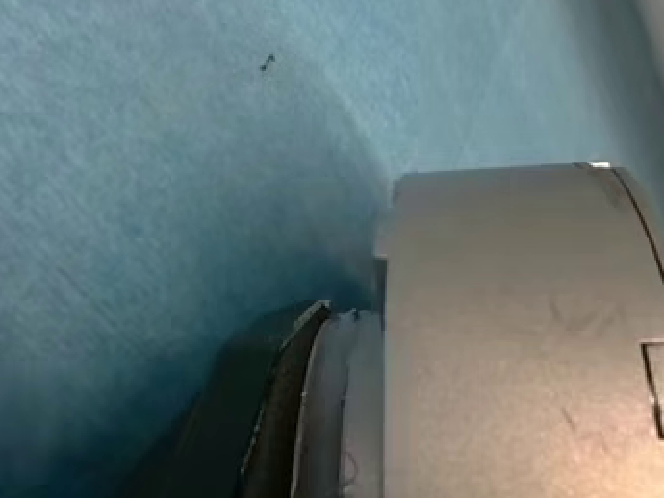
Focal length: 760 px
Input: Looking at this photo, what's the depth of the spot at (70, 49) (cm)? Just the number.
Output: 9
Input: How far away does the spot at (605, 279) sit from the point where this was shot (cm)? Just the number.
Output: 7
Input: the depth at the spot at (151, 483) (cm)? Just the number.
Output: 7
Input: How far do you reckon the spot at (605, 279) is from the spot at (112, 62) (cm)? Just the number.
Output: 7
